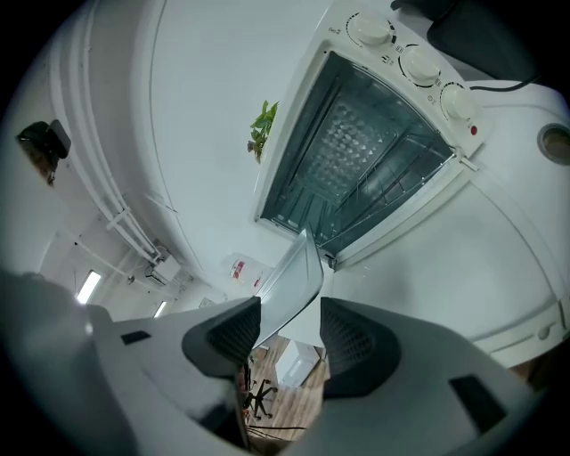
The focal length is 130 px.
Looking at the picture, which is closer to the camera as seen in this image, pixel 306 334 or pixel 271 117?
pixel 271 117

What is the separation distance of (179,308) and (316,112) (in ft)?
18.68

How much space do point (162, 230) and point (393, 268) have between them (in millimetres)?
3151

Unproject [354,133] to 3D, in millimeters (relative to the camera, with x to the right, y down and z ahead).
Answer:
(190, -276, 309)

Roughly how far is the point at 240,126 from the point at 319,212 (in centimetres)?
55.2

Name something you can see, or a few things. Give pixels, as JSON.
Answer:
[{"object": "wire rack", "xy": [396, 190]}]

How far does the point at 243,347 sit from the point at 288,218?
0.964ft

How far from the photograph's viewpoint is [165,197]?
3.941 feet

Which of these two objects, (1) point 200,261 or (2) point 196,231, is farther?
(1) point 200,261

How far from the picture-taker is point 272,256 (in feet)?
4.16

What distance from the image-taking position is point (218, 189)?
0.87 meters

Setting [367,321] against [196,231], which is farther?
[196,231]

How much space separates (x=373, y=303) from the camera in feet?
0.61

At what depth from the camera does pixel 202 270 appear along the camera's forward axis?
2810 millimetres

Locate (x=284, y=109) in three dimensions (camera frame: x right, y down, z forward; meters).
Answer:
(-0.003, -0.154, 0.138)

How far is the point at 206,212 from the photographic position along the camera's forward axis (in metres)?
1.13

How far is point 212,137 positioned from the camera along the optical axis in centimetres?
60.3

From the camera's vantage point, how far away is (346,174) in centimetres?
40.3
